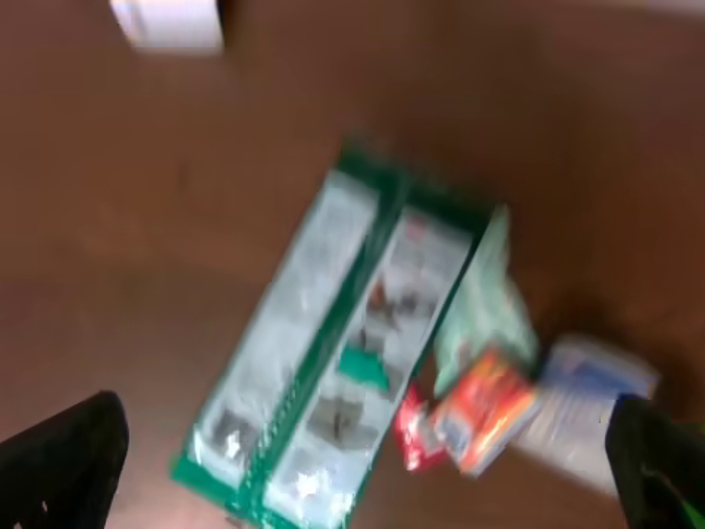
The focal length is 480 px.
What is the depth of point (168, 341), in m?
0.38
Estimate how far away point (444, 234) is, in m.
0.38
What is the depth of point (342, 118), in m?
0.43
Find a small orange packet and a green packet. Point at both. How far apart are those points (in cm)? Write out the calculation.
Small orange packet: at (488, 406), depth ≈ 33.7 cm
Green packet: at (288, 431), depth ≈ 35.5 cm
Difference across the image ≈ 14.6 cm
Depth difference = 35.5 - 33.7 = 1.8 cm
Distance = sqrt(difference across the image^2 + depth difference^2) = sqrt(14.6^2 + 1.8^2) = 14.7 cm
